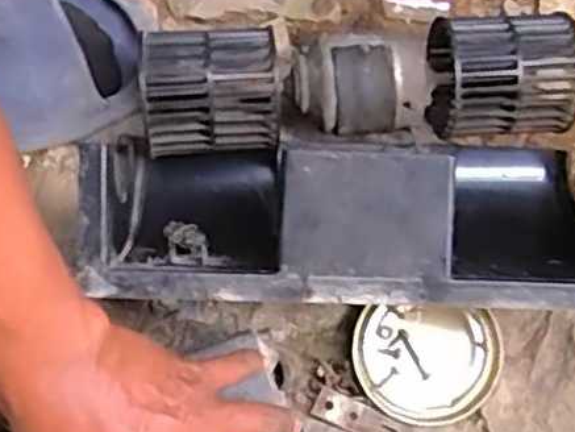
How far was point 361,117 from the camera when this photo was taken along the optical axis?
0.58 metres

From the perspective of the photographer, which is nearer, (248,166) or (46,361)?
(46,361)

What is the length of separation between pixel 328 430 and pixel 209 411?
0.20m

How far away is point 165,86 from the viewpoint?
0.55 m

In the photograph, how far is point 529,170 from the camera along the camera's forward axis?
0.60 m

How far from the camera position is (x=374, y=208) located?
0.51 meters

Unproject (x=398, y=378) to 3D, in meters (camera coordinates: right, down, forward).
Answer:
(0.078, 0.114, 0.606)

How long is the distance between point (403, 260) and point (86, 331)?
0.674 ft

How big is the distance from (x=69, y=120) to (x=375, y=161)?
0.24m

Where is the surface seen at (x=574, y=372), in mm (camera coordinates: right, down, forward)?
(203, 110, 608)

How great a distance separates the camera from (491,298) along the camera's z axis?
0.52 metres

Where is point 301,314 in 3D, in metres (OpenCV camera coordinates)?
(0.010, 0.071, 0.622)

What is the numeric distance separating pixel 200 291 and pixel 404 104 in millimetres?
188

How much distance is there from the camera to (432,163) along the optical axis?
507 mm

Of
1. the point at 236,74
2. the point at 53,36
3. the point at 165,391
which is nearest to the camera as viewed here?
the point at 165,391

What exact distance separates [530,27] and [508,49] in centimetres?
2.8

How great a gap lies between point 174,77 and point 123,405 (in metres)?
0.23

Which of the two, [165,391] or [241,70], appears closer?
[165,391]

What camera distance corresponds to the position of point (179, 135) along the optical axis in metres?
0.57

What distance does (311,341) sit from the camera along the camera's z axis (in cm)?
63.2

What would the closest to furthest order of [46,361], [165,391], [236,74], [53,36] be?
[46,361], [165,391], [236,74], [53,36]

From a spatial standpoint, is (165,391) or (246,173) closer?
(165,391)

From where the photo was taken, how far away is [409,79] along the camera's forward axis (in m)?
0.57
